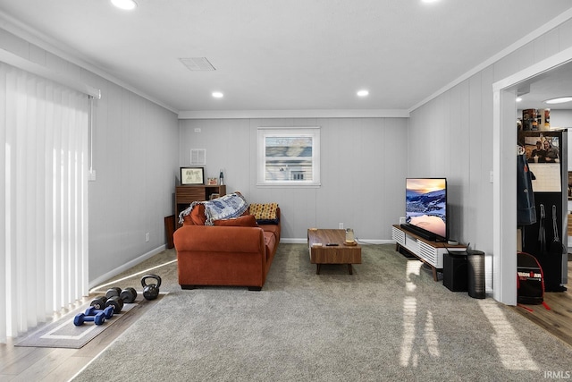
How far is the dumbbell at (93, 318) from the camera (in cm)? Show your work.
Endpoints: (73, 319), (105, 319)
Physical span ≈ 27.0 cm
Span in pixels = 105 - 73 = 32 px
Focal length ≈ 290 px
Distance = focal length * physical span / span in pixels = 290 * 27.0 / 32 = 244.7 cm
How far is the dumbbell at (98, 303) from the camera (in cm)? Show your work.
Endpoints: (90, 303), (105, 303)
Physical span ≈ 13.9 cm
Span in pixels = 105 - 90 = 15 px
Distance = focal length * physical span / span in pixels = 290 * 13.9 / 15 = 268.7 cm
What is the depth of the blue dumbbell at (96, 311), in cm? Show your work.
Endpoints: (84, 313), (114, 312)
Physical span ≈ 26.0 cm
Span in pixels = sqrt((114 - 84)^2 + (313 - 312)^2) = 30 px
Distance = focal length * physical span / span in pixels = 290 * 26.0 / 30 = 251.3 cm
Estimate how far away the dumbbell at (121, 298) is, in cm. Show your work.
Endpoints: (105, 295), (137, 295)
Physical span ≈ 30.4 cm
Span in pixels = 137 - 105 = 32 px
Distance = focal length * physical span / span in pixels = 290 * 30.4 / 32 = 275.5 cm
